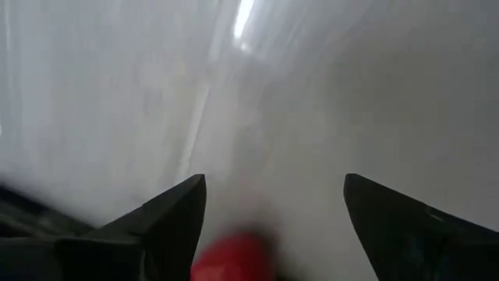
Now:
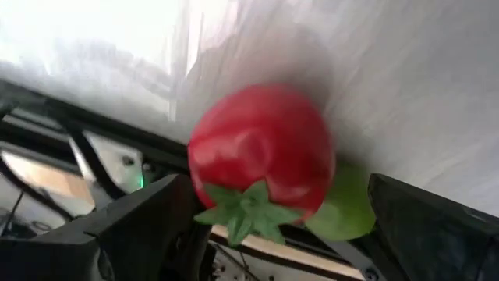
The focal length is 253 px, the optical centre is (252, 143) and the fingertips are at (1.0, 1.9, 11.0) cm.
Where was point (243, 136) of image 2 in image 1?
[222, 267]
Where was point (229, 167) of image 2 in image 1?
out of view
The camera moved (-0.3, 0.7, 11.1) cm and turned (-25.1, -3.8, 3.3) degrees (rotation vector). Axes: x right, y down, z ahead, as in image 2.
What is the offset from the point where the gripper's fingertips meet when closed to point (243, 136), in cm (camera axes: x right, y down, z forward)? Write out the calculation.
Match in image 1: (222, 267)
Lens distortion: small, but the shift is too small to rely on once the turn is undone
Estimated depth ~ 9.2 cm
Right of the camera = (x - centre x) * depth / focal length = (243 - 252) * 9.2 / 253 = -0.3 cm
Down from the camera = (y - centre y) * depth / focal length = (136 - 143) * 9.2 / 253 = -0.3 cm
From the fingertips = (right, down, depth) - fingertips = (-0.3, -0.3, 9.2) - (1.0, 1.9, 11.0) = (-1.3, -2.2, -1.8) cm
Would the fingertips close on that exact spot? no
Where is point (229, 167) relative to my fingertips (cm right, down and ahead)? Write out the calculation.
Match in image 1: out of view, so can't triangulate
Estimated depth ~ 9.3 cm
Right of the camera = (x - centre x) * depth / focal length = (229 - 252) * 9.3 / 253 = -0.8 cm
Down from the camera = (y - centre y) * depth / focal length = (167 - 143) * 9.3 / 253 = 0.9 cm
From the fingertips = (right, down, depth) - fingertips = (-0.8, 0.9, 9.3) - (1.0, 1.9, 11.0) = (-1.8, -1.0, -1.7) cm
Would the fingertips close on that exact spot? maybe
